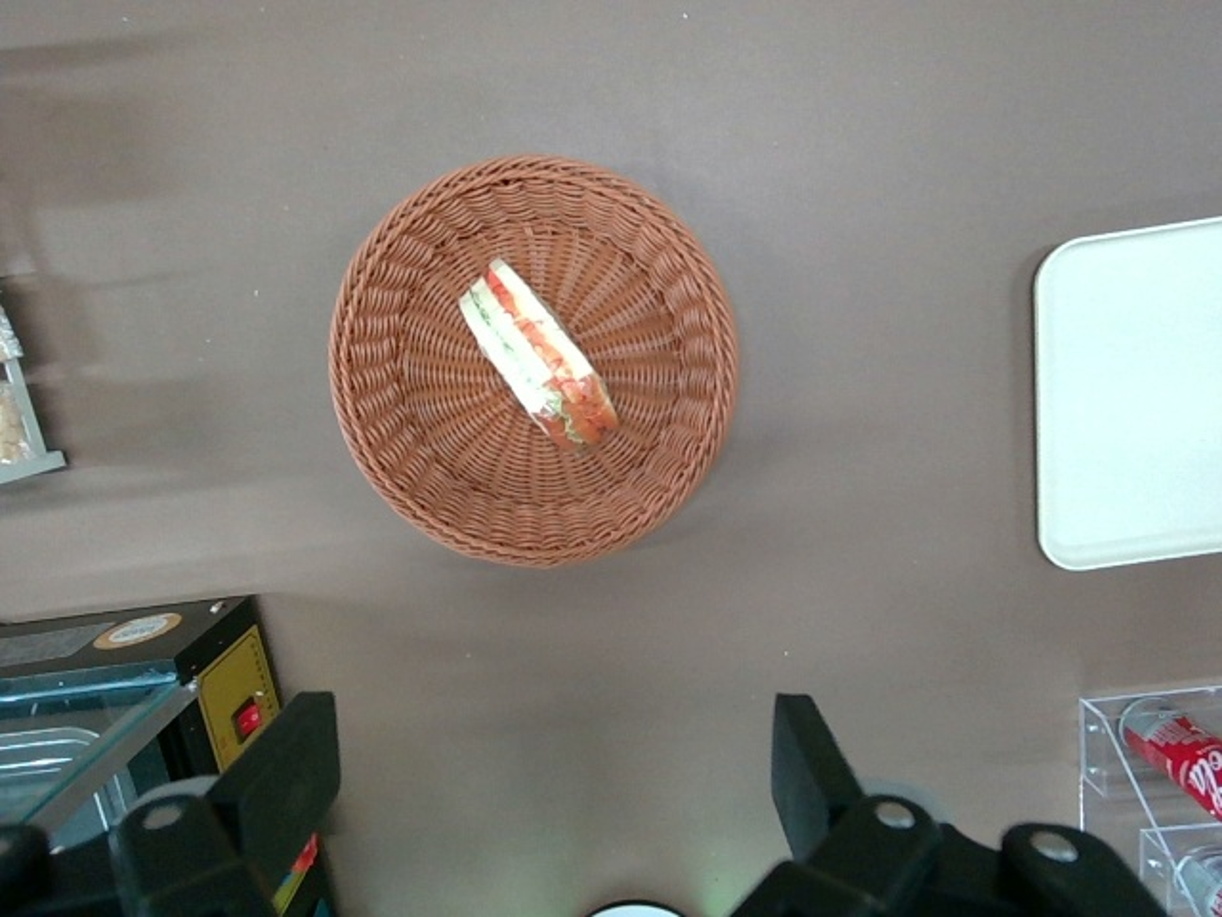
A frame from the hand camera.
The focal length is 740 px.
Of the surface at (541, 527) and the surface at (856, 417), the surface at (541, 527) is higher.
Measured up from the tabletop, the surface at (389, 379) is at 2.0 cm.
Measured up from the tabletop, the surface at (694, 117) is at 0.0 cm.
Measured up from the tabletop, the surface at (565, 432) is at 11.1 cm.
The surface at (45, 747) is 14.9 cm above the tabletop.
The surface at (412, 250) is 3.3 cm above the tabletop.
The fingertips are 44.0 cm off the tabletop.
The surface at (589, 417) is 10.7 cm above the tabletop.
